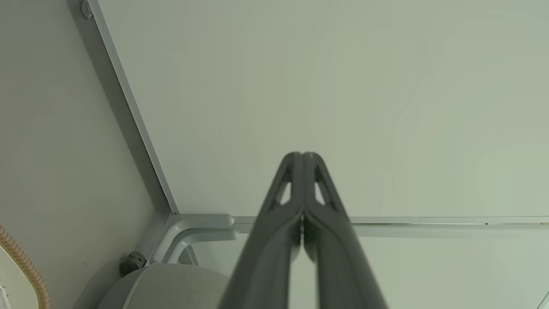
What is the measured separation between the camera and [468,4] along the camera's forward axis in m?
0.535

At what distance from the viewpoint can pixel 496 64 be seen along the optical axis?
0.591 metres

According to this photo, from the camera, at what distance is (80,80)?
0.687 metres

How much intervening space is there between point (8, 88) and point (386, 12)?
0.649m

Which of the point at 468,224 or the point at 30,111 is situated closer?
the point at 30,111

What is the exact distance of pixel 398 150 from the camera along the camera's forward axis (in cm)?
74.3

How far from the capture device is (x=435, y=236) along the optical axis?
2.962 ft

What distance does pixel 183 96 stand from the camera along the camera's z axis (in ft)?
2.359

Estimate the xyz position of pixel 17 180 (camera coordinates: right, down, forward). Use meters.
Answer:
(-0.425, 0.043, 0.553)

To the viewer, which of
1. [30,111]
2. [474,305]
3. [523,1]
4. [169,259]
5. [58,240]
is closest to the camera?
[523,1]

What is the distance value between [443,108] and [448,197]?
0.269 meters

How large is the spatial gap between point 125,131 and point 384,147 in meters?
0.638

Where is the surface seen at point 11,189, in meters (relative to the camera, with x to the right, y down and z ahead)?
(-0.428, 0.056, 0.542)

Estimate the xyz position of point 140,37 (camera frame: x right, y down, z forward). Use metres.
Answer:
(-0.263, -0.231, 0.648)

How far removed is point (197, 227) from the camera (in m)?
0.957

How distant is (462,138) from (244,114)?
0.486 m

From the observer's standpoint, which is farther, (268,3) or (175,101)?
(175,101)

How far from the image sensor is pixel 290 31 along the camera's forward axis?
0.607 meters

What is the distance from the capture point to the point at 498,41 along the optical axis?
0.563 metres

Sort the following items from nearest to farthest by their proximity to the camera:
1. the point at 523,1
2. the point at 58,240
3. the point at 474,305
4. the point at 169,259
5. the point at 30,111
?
the point at 523,1
the point at 30,111
the point at 58,240
the point at 169,259
the point at 474,305

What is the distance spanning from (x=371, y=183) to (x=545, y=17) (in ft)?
1.589

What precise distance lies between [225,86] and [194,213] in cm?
42.1
